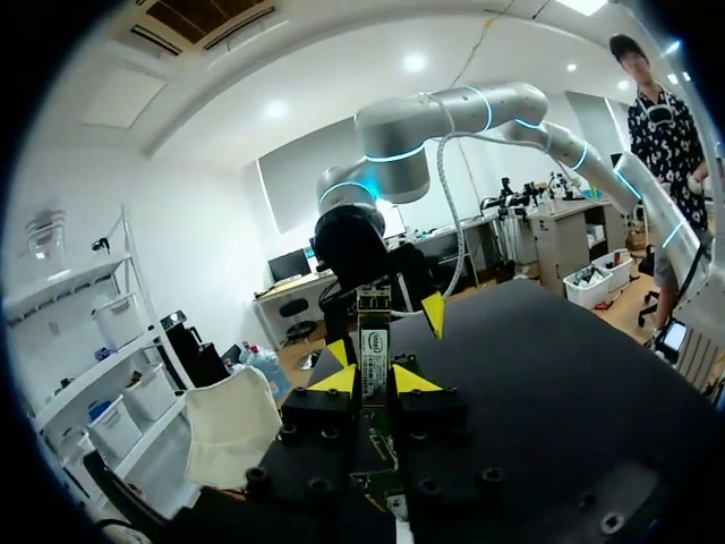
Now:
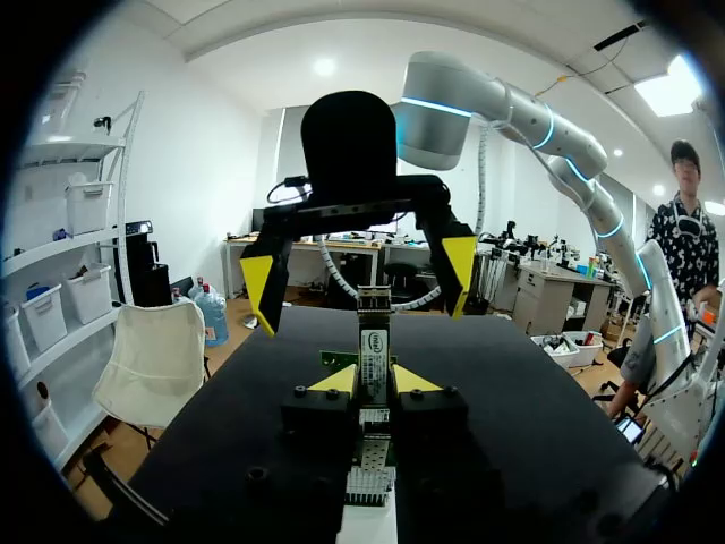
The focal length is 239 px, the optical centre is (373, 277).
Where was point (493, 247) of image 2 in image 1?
[498, 209]
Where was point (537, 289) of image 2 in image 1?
[551, 232]
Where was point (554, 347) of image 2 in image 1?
[587, 279]
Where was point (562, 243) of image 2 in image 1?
[559, 177]
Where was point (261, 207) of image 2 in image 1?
[274, 259]
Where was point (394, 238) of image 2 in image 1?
[406, 237]
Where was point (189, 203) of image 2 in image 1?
[208, 280]
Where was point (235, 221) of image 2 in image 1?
[256, 280]
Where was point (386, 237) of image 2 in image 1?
[399, 239]
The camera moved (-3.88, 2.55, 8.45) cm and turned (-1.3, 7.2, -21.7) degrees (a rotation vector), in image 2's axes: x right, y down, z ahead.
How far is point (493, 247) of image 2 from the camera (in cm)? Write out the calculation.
Match in image 1: (498, 209)
Lens distortion: too large to triangulate
Estimated depth ≈ 232.1 cm
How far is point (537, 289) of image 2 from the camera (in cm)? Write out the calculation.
Match in image 1: (551, 232)
Lens distortion: too large to triangulate
Estimated depth ≈ 160.5 cm
